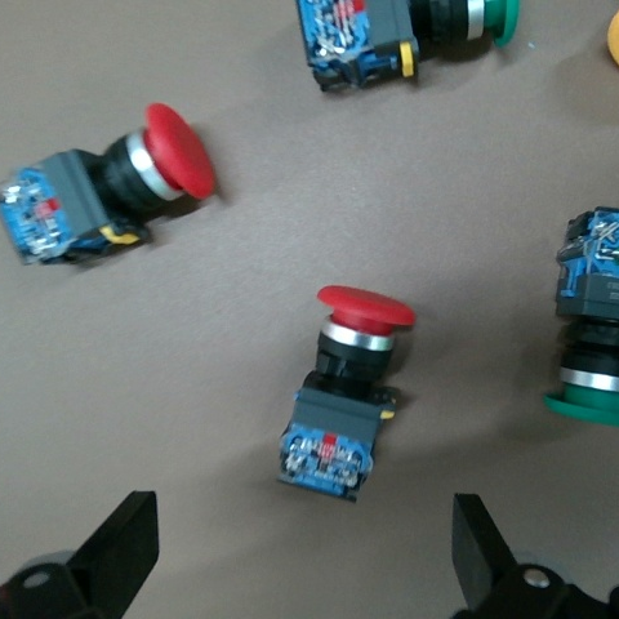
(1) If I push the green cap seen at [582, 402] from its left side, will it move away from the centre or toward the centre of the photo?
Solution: away from the centre
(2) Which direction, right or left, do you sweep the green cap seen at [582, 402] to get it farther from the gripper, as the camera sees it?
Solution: right
